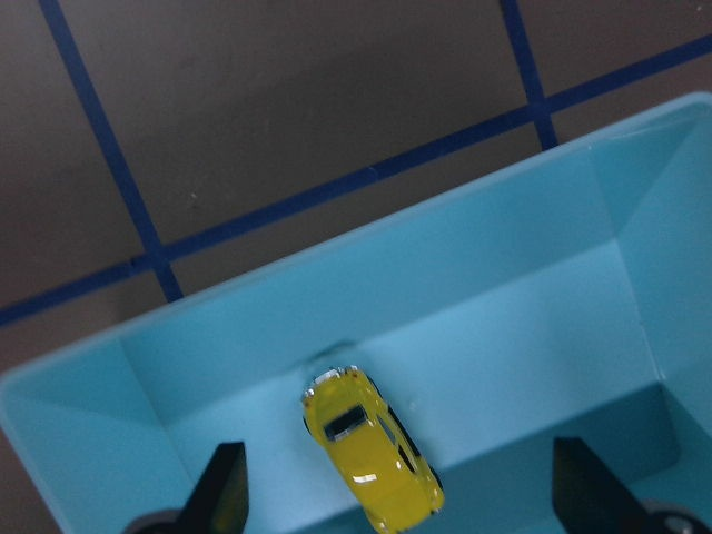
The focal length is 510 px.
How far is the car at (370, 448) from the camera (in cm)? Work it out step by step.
Actual span ≈ 4.3 cm
Edges: (338, 471), (402, 427)
Span in pixels = √((402 − 338)² + (471 − 427)²) = 78 px
Distance = focal length × actual span / span in pixels = 510 × 4.3 / 78 = 28.1 cm
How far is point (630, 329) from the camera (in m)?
0.31
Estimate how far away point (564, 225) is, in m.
0.30
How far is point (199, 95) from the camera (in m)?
0.29
